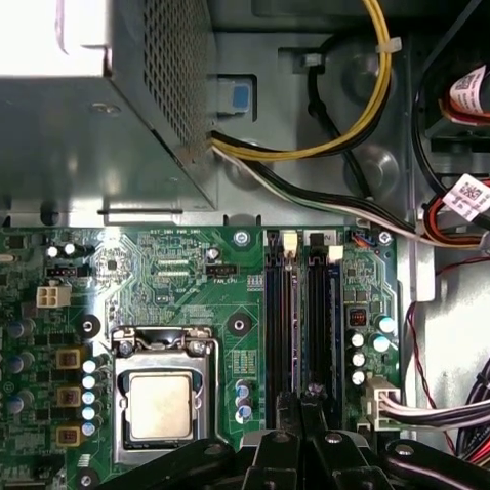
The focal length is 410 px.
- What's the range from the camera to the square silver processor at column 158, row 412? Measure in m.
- 0.197 m.
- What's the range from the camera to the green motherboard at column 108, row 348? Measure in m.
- 0.202 m.
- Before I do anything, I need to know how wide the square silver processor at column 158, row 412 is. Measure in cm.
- 3.1 cm.
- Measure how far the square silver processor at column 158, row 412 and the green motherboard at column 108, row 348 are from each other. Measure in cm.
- 4.1 cm.
